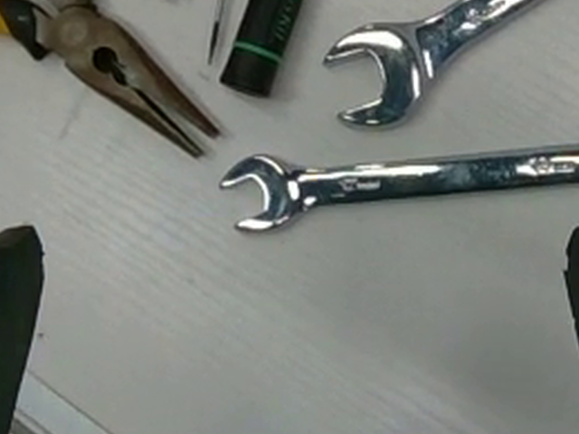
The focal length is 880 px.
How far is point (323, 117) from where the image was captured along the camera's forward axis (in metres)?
0.28

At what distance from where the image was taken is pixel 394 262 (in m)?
0.27

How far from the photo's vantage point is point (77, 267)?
0.986ft

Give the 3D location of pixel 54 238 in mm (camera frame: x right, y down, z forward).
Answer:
(-80, 7, 303)

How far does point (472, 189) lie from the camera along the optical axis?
26.3cm

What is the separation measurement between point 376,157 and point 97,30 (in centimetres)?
10.2

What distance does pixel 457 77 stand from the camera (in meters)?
0.27

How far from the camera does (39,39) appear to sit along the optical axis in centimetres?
29.4

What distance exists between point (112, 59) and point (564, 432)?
0.18m

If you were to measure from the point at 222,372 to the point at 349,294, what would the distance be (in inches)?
1.91

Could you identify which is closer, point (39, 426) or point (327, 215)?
point (327, 215)

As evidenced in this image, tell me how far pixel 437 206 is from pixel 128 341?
0.11 meters

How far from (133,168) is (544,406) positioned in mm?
149

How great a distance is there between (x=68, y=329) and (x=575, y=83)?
182 mm

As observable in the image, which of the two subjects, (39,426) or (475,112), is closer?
(475,112)

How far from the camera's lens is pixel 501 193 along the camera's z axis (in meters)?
0.26

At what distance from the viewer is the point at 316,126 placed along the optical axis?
10.97 inches

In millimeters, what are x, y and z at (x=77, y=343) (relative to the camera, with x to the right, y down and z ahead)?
(-70, 41, 300)

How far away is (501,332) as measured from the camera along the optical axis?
26.3 centimetres

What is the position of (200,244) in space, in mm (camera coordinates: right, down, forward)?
(-29, 8, 289)
